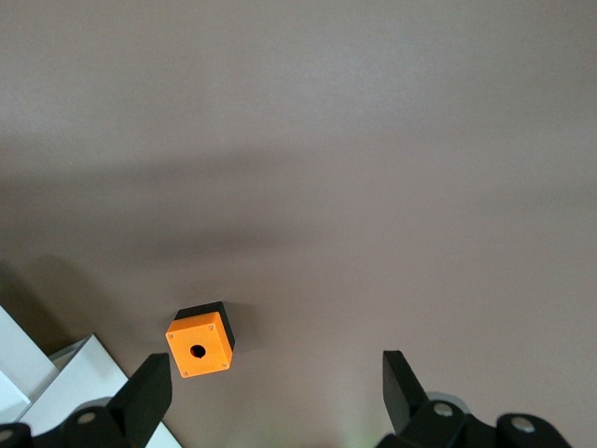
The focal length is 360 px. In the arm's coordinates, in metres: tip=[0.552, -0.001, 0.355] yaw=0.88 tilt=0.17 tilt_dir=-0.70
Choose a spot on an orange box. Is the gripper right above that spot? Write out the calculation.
Orange box: at (200, 338)
Where the gripper would land: (290, 196)
Gap right in the picture ≈ -0.129 m
Gap up in the picture ≈ -0.189 m
Picture right, in the arm's axes = (cos(yaw), sin(yaw)) = (cos(0.88), sin(0.88)) = (0.637, 0.771)
Picture up, in the arm's axes = (-sin(yaw), cos(yaw)) = (-0.771, 0.637)
Move = gap right × picture right + gap up × picture up = -0.129 × (0.637, 0.771) + (-0.189) × (-0.771, 0.637) = (0.064, -0.220) m
New position = tip + move = (0.552, -0.001) + (0.064, -0.220) = (0.616, -0.221) m
Length of the move = √(0.064² + (-0.220)²) = 0.229 m
Lined up (within 0.02 m)? 0.229 ≥ 0.02, so no
